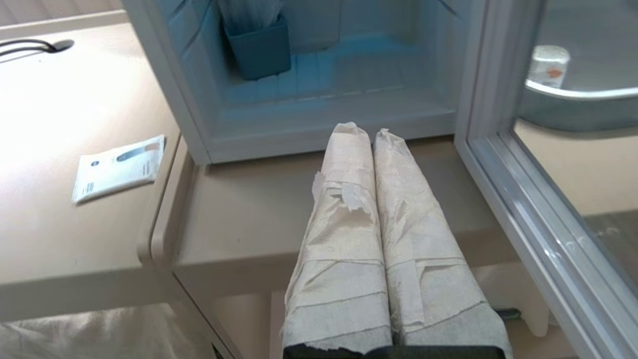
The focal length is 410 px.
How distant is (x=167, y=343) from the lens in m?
0.803

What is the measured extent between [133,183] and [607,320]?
21.35 inches

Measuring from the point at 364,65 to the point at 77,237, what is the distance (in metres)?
0.442

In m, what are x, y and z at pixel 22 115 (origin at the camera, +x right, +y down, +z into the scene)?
(-0.512, -0.111, 0.733)

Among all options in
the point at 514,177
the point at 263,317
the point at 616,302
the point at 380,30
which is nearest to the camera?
the point at 616,302

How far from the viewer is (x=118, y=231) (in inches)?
20.46

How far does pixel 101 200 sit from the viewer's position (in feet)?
1.838

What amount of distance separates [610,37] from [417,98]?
401 millimetres

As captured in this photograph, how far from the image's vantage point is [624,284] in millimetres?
311

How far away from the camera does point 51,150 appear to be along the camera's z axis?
0.650 meters

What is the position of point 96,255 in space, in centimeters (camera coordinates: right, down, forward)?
(-26.1, 8.9, 49.9)

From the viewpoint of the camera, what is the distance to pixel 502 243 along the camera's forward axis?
0.479 m

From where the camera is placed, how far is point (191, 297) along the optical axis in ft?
1.828

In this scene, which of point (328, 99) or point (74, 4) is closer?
point (328, 99)

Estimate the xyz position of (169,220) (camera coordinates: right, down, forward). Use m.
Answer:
(-0.174, 0.048, 0.493)

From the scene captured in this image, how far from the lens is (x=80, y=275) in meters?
0.486

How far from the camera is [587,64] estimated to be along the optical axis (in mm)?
632

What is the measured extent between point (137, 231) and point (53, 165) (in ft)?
0.713

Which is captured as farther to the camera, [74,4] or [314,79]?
[74,4]

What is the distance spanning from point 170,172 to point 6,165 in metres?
0.291

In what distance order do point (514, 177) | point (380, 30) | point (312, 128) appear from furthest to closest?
point (380, 30) > point (312, 128) > point (514, 177)

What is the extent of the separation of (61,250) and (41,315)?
0.117 metres
